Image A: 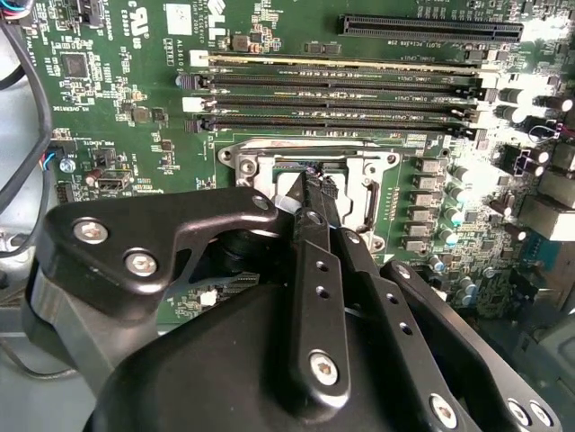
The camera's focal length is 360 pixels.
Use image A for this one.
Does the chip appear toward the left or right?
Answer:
left
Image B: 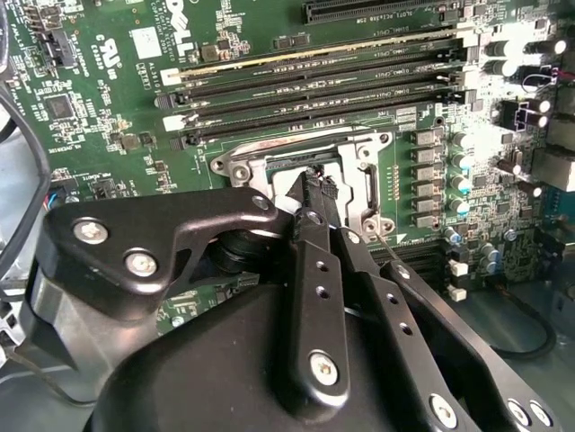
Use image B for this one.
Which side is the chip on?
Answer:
left
